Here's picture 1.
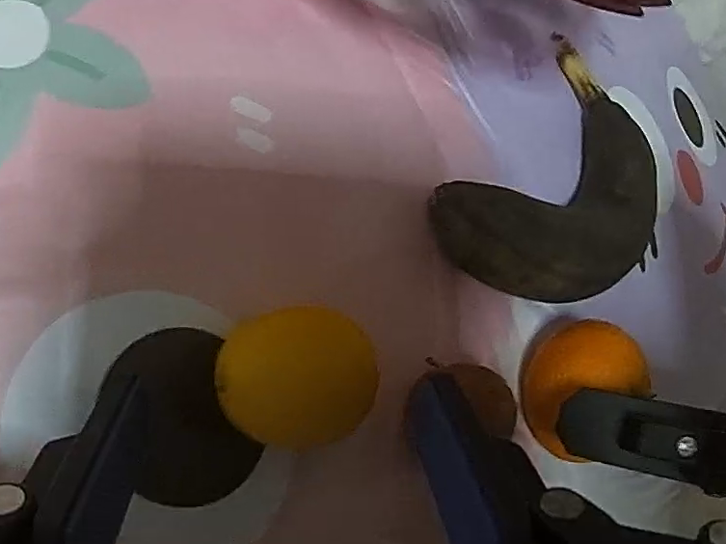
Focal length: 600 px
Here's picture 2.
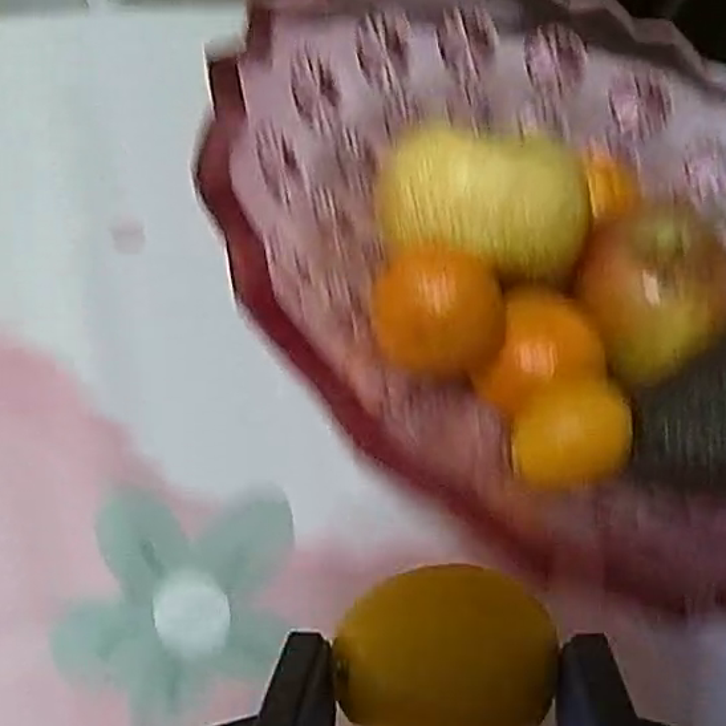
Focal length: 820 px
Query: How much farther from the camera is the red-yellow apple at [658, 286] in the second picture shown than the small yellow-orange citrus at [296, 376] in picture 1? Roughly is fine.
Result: 6 inches
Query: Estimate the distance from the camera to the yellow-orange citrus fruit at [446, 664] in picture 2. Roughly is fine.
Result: 4 inches
